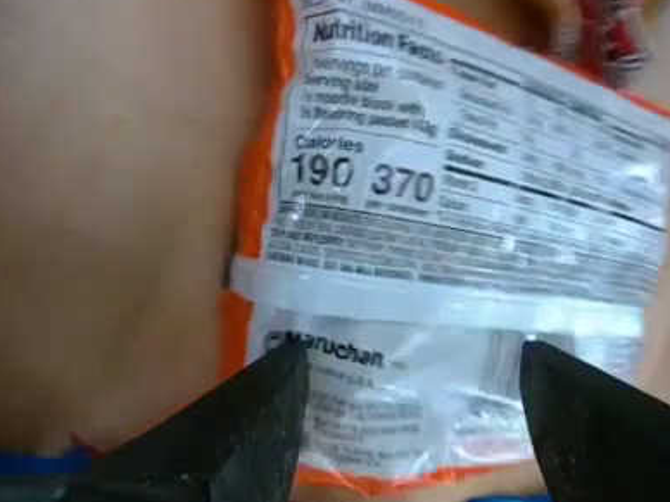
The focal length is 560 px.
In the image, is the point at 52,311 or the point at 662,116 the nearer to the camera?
the point at 52,311

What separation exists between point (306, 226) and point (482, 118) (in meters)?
0.04

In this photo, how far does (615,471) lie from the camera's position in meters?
0.07

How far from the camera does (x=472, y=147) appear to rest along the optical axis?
0.11 metres

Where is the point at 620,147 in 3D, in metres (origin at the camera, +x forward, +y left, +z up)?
(0.139, -0.073, 0.026)

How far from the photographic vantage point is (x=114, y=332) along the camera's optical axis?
110 mm

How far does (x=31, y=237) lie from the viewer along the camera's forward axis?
10.0cm

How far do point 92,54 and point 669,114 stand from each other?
0.14m

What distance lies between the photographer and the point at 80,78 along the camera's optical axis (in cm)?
10.1

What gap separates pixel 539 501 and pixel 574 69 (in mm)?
158

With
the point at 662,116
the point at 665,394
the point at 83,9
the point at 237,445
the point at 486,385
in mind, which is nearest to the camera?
the point at 237,445

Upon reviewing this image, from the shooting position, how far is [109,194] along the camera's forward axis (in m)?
0.11

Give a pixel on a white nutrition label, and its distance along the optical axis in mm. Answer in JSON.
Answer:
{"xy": [475, 226], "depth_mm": 114}

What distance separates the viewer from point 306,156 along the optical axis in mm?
107

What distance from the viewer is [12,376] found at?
10.0 cm

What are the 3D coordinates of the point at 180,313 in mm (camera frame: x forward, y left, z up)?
(118, 32, -13)

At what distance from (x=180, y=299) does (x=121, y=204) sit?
23 mm
